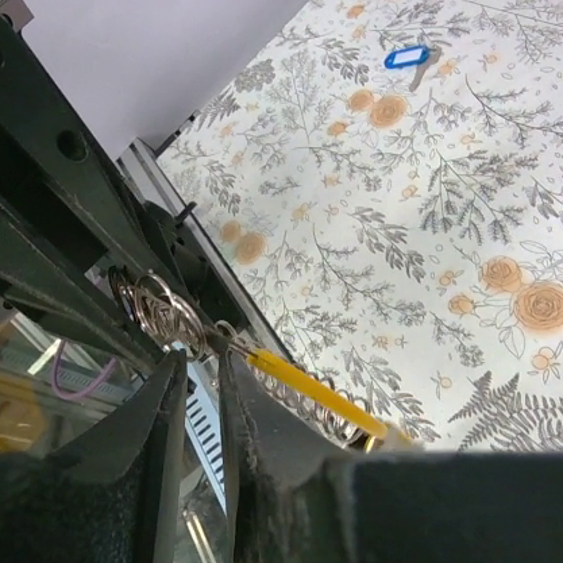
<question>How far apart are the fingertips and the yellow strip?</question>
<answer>2.9 cm</answer>
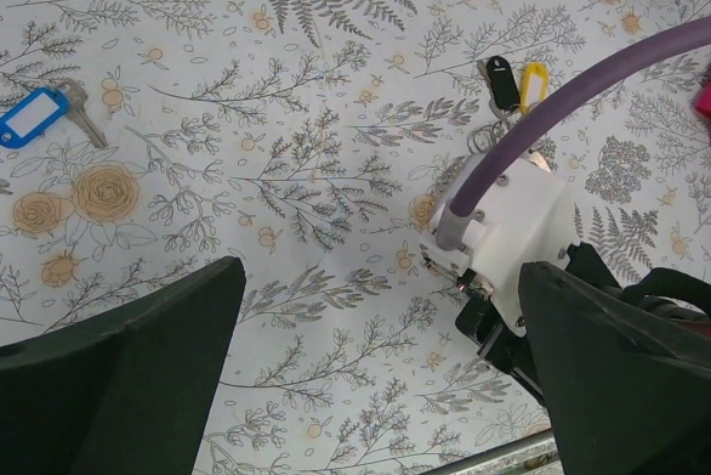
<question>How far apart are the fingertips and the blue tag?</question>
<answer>28.4 cm</answer>
